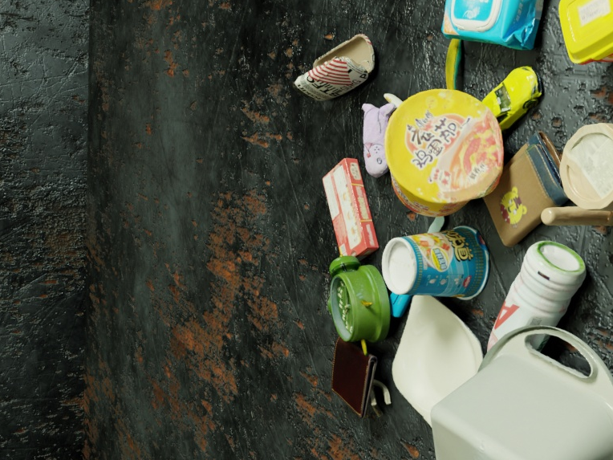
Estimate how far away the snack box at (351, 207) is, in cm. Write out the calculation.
Edges: (338, 163), (360, 257)
Real size across the line of sight: about 15.2 cm
Apparent size = sqrt((360 - 338)^2 + (257 - 163)^2) = 97 px
Focal length: about 740 px
Depth = focal length * real size / apparent size = 740 * 15.2 / 97 = 116.0 cm
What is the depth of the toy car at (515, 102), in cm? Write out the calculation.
Edges: (493, 113), (537, 75)
Real size across the line of sight: about 6.9 cm
Apparent size = sqrt((537 - 493)^2 + (113 - 75)^2) = 58 px
Depth = focal length * real size / apparent size = 740 * 6.9 / 58 = 88.0 cm
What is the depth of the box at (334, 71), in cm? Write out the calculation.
Edges: (297, 89), (371, 42)
Real size across the line of sight: about 13.5 cm
Apparent size = sqrt((371 - 297)^2 + (89 - 42)^2) = 88 px
Depth = focal length * real size / apparent size = 740 * 13.5 / 88 = 113.5 cm
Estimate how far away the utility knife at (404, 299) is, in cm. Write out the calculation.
Edges: (436, 217), (392, 316)
Real size across the line of sight: about 15.1 cm
Apparent size = sqrt((436 - 392)^2 + (316 - 217)^2) = 108 px
Depth = focal length * real size / apparent size = 740 * 15.1 / 108 = 103.5 cm
